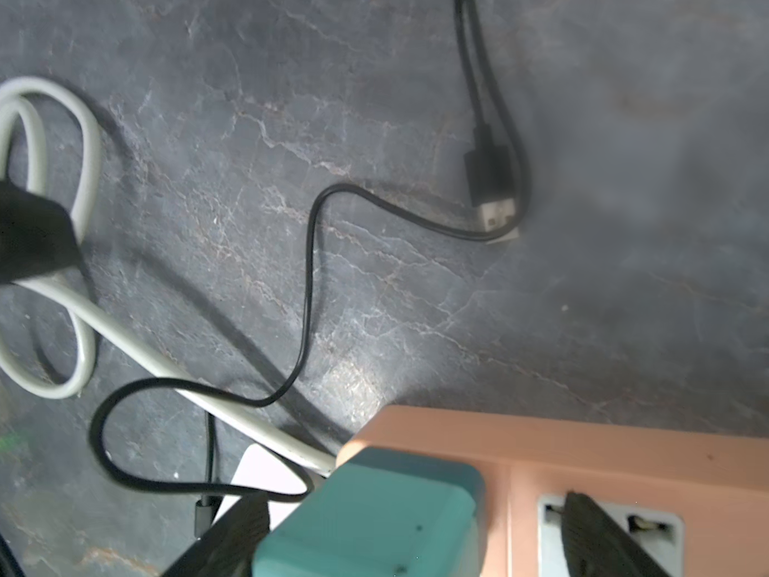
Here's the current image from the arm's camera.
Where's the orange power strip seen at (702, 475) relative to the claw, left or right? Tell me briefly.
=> right
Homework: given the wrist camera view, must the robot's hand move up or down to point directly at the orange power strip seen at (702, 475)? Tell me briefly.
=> Up, in the image.
